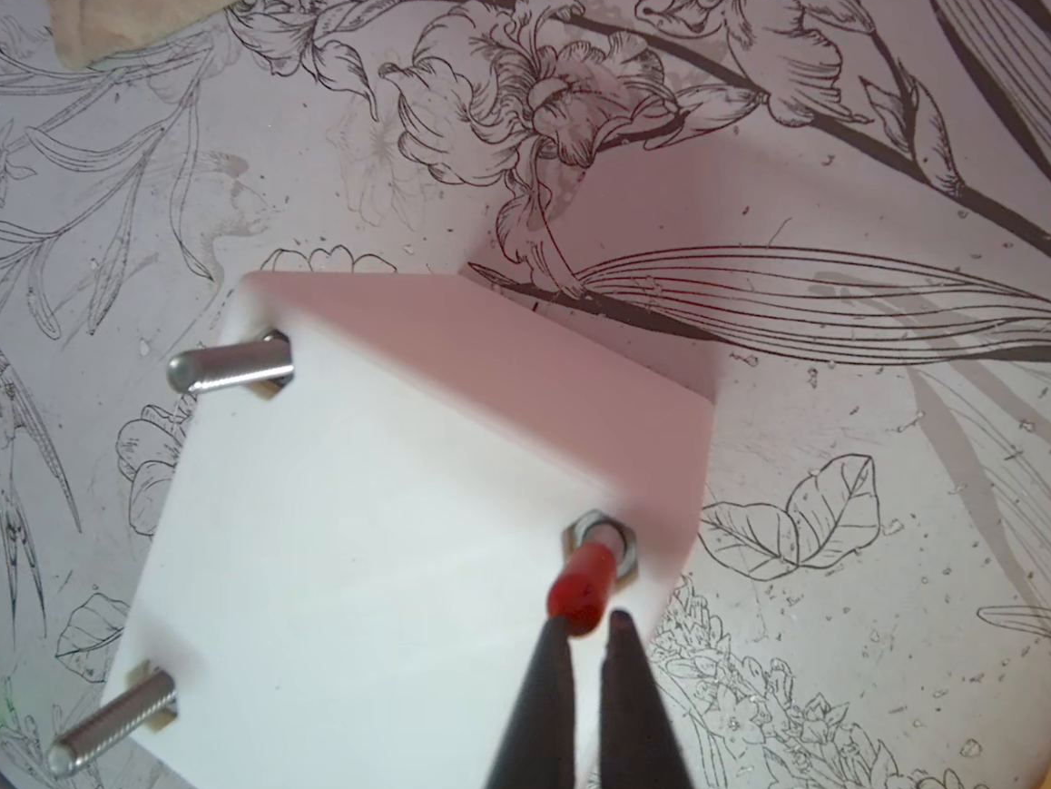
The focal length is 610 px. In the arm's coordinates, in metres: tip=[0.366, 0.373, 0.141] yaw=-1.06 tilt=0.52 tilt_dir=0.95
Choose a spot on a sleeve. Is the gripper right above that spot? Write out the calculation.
Sleeve: pixel (584, 586)
Going straight down, the gripper lands at: (612, 599)
Offset right in the image: about -0.001 m
Offset up in the image: about 0.009 m
Image right, in the arm's axes = (cos(yaw), sin(yaw)) = (cos(-1.06), sin(-1.06)) = (0.489, -0.872)
Image up, in the arm's axes = (-sin(yaw), cos(yaw)) = (0.872, 0.489)
Move = offset right * image right + offset up * image up = -0.001 * (0.489, -0.872) + 0.009 * (0.872, 0.489) = (0.007, 0.005) m
Goal = tip + move = (0.366, 0.373) + (0.007, 0.005) = (0.373, 0.378) m
Distance to move = sqrt(0.007^2 + 0.005^2) = 0.009 m
Lined up (within 0.02 m)? 0.009 < 0.02, so yes
